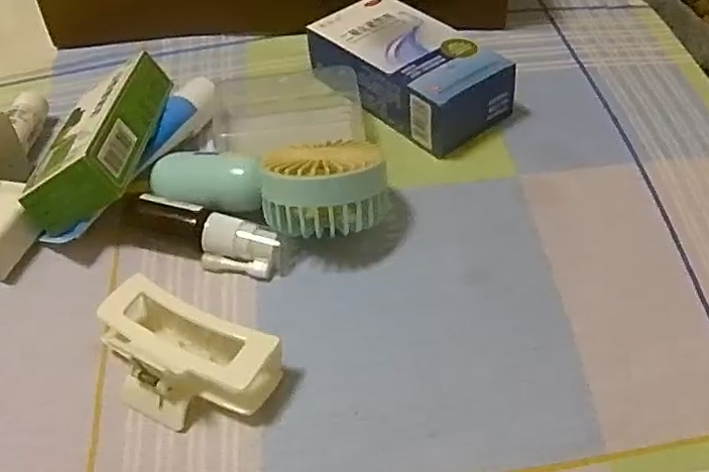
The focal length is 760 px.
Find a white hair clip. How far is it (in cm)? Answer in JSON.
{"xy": [191, 356], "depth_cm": 32.0}
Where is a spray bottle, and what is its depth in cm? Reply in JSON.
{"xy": [209, 227], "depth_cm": 37.9}
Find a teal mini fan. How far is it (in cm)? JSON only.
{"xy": [325, 192], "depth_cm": 34.8}
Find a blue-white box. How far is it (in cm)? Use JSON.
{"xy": [410, 79], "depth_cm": 40.3}
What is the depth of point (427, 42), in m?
0.42
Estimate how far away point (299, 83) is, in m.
0.47
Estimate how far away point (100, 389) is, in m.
0.35
